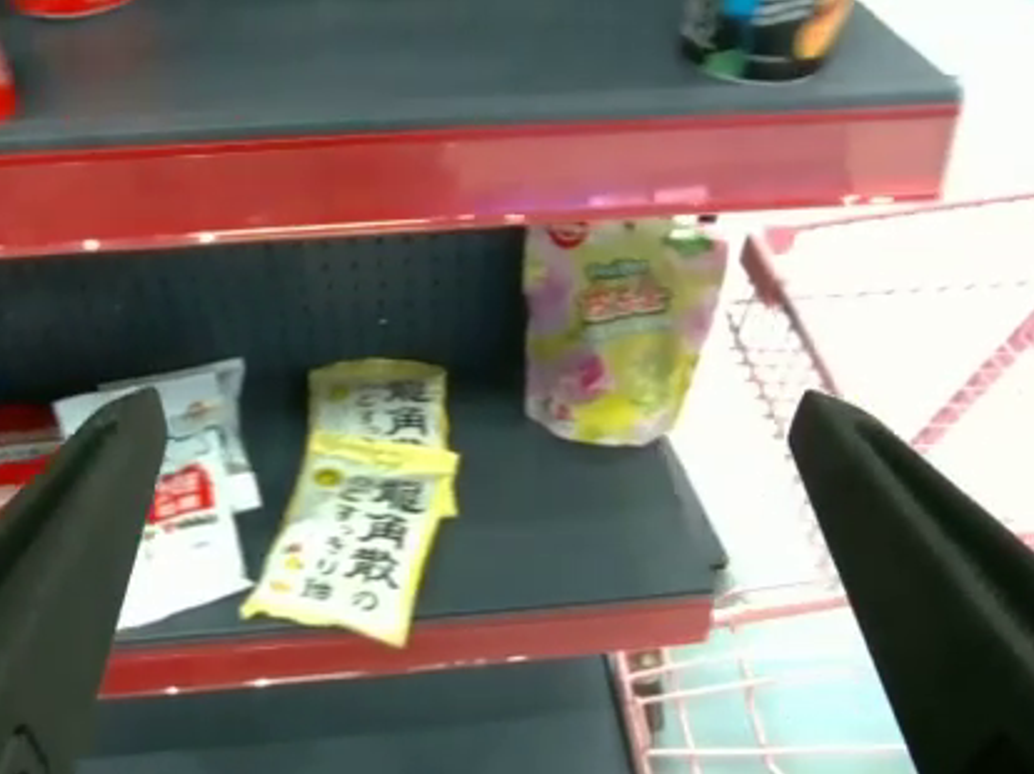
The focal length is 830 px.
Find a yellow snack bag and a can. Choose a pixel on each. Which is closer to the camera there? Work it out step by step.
Yellow snack bag: pixel (350, 548), depth: about 65.9 cm
Can: pixel (755, 36), depth: about 33.6 cm
Compare the depths: 33.6 < 65.9
Closer: can
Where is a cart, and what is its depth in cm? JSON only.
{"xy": [773, 752], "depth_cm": 101.9}
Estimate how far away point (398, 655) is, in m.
0.645
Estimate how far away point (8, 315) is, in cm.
74.4
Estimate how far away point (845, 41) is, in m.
0.371
